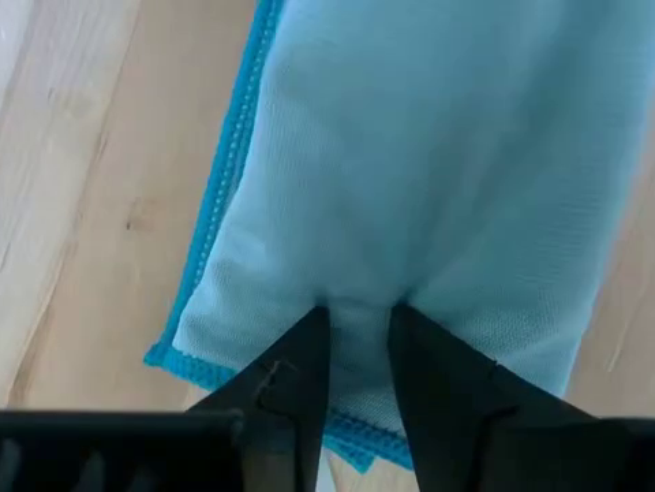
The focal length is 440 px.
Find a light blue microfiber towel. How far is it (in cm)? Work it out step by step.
Pixel: (435, 118)
Opposite edges: (221, 141), (604, 263)
Apparent size = sqrt((604 - 221)^2 + (263 - 141)^2) = 402 px
Physical size ≈ 9.3 cm
Distance = focal length * physical size / apparent size = 440 * 9.3 / 402 = 10.2 cm
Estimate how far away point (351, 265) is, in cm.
10.5
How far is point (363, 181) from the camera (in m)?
0.10
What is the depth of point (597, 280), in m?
0.10
